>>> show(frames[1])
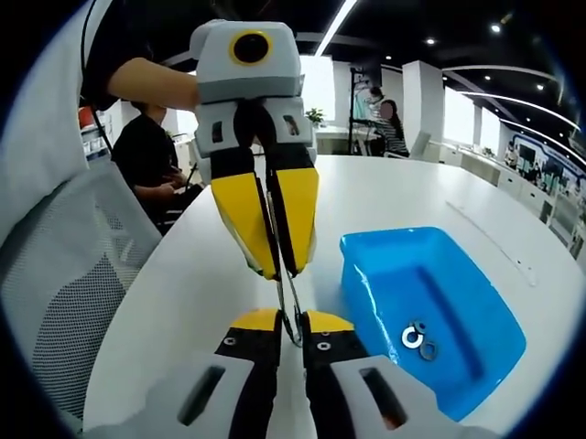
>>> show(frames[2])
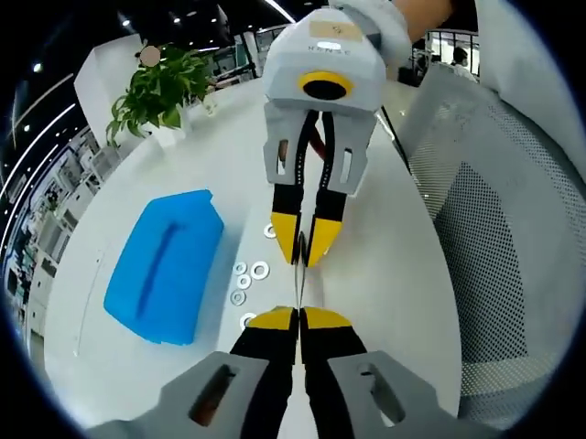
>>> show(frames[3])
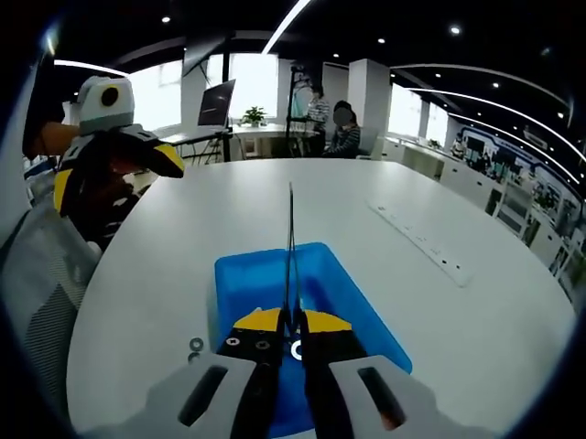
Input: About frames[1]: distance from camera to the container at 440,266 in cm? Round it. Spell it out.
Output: sixteen centimetres
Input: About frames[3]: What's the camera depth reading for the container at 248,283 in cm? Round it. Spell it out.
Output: twenty centimetres
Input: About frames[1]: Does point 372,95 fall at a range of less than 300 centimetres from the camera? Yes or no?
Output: yes
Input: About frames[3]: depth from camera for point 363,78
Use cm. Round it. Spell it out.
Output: three hundred eight centimetres
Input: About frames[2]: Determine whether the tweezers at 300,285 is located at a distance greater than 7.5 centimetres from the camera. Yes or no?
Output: yes
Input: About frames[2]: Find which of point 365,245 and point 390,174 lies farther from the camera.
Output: point 390,174
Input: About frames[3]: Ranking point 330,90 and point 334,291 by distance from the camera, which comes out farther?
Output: point 330,90
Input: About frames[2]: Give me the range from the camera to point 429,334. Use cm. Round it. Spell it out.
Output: eleven centimetres
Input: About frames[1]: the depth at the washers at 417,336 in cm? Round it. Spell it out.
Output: eleven centimetres
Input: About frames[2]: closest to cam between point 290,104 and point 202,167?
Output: point 290,104
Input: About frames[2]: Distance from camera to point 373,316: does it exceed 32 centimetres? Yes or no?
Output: no
